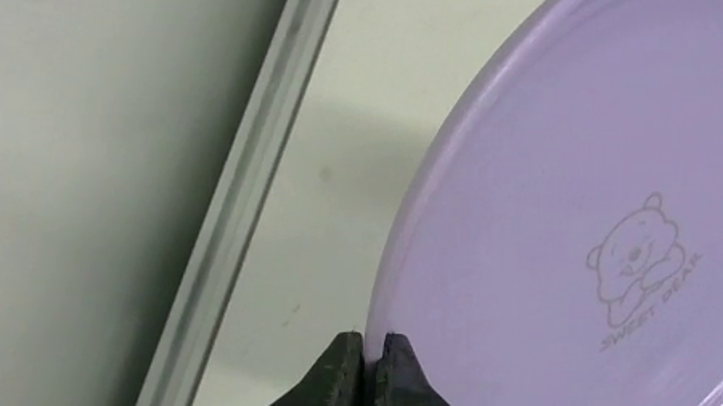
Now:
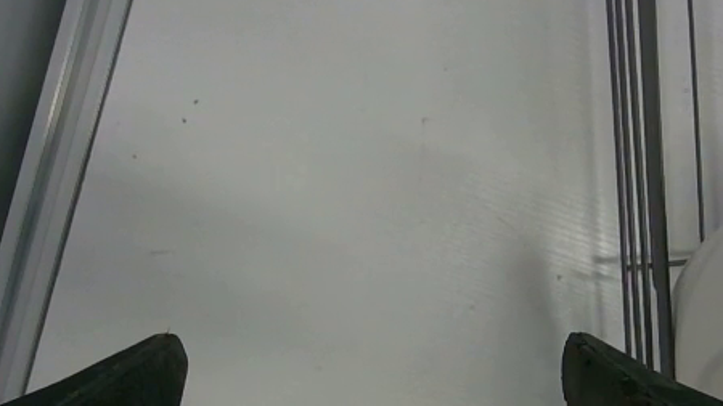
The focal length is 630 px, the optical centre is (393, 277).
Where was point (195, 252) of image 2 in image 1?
out of view
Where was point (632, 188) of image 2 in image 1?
hidden
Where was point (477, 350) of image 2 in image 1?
out of view
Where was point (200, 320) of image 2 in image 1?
out of view
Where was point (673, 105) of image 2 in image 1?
hidden
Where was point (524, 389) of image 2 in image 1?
out of view
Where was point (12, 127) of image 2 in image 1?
[152, 319]
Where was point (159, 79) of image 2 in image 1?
[269, 292]
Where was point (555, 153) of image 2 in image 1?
hidden
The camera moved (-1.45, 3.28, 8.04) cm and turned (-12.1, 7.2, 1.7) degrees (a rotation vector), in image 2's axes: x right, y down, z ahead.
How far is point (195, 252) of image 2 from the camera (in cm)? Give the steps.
Match in image 1: out of view, so can't triangulate
Depth ≈ 36.6 cm
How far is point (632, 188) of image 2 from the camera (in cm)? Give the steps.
Match in image 1: hidden, so can't triangulate
Depth ≈ 37.5 cm
